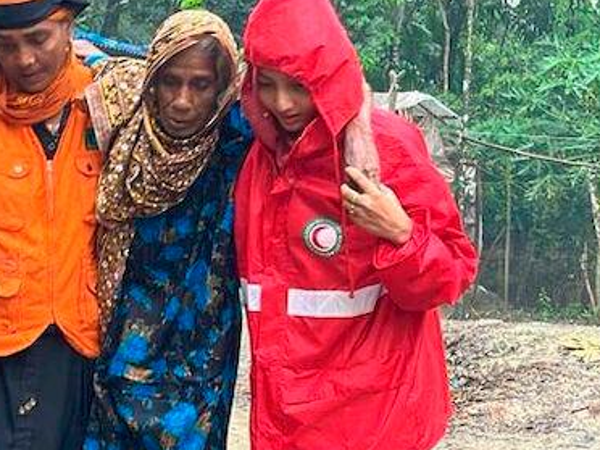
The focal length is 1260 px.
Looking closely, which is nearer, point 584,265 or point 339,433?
point 339,433

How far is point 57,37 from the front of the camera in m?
2.70

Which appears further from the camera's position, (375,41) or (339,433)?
(375,41)

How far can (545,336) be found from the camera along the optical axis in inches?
380

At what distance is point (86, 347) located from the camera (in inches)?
110

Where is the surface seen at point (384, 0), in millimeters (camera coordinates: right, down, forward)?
(1005, -2685, 15331)

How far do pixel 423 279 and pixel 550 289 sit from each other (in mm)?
12697

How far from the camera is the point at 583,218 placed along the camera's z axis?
1452 cm

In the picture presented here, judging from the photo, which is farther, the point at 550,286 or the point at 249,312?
the point at 550,286

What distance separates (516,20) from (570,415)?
10332 millimetres

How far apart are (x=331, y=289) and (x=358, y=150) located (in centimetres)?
30

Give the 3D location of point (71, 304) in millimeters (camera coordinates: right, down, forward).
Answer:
(-506, 175, 2771)

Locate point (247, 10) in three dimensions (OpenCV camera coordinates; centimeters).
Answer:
(-67, -271, 1600)

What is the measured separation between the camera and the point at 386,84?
672 inches

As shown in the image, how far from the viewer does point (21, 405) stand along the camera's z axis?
2.78m

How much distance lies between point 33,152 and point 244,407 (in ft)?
18.7

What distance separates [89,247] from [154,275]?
16 centimetres

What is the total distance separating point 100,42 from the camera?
3.48 meters

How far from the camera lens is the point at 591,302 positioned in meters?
14.2

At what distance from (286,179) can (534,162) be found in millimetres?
11884

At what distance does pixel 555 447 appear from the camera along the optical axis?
7470 millimetres
